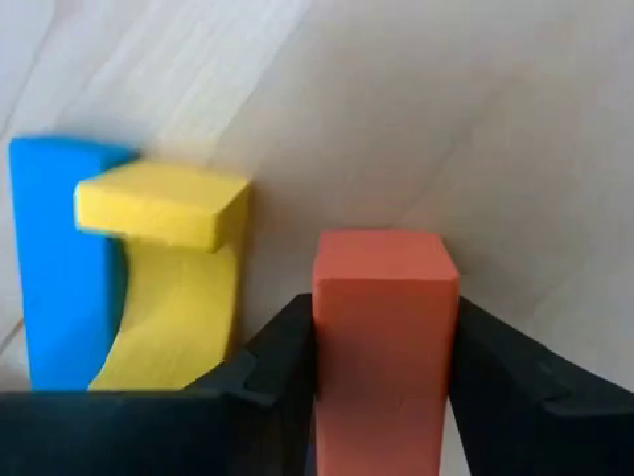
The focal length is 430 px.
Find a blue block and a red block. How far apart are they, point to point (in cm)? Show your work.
Blue block: at (71, 259), depth ≈ 10.6 cm
Red block: at (385, 273), depth ≈ 8.4 cm
Gap in the image plane ≈ 7.5 cm
Depth gap = 10.6 − 8.4 = 2.2 cm
Total distance = √(gap in the image plane² + depth gap²) = √(7.5² + 2.2²) = 7.8 cm
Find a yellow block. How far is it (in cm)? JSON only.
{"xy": [173, 206], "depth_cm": 8.9}
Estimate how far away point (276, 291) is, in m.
0.121
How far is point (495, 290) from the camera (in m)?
0.118
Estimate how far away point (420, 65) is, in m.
0.100
